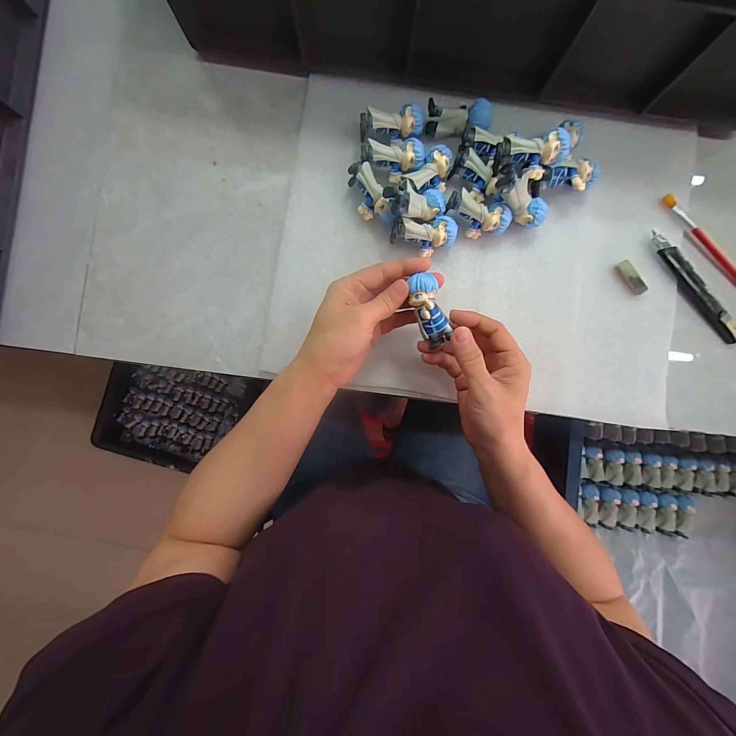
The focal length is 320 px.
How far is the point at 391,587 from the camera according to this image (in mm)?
194

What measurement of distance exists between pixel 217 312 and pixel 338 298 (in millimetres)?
151

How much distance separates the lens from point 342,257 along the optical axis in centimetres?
32.7

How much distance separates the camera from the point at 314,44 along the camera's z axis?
30.8 centimetres

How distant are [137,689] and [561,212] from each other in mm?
471

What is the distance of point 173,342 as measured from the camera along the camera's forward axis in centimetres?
32.6

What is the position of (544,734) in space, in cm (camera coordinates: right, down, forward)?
(7.9, 16.4, 14.4)

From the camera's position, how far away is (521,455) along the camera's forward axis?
0.263m

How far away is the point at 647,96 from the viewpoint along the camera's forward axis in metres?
0.314

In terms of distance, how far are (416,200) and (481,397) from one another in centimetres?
18.7

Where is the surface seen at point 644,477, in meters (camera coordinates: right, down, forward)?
(0.447, 0.177, 0.520)

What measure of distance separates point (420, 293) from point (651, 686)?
0.279 meters

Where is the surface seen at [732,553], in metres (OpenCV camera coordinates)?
(0.591, 0.301, 0.520)

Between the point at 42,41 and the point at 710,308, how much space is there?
73.9 centimetres

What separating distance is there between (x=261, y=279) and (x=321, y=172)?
0.413 ft

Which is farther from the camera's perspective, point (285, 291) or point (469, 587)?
point (285, 291)

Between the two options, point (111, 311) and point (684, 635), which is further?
point (684, 635)

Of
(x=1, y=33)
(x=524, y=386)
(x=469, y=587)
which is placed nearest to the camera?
(x=469, y=587)

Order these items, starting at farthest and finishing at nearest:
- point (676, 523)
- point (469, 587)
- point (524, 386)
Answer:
1. point (676, 523)
2. point (524, 386)
3. point (469, 587)

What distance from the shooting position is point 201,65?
338mm

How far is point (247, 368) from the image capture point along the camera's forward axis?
1.059ft

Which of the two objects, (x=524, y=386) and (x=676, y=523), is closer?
(x=524, y=386)

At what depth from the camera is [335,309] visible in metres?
0.247
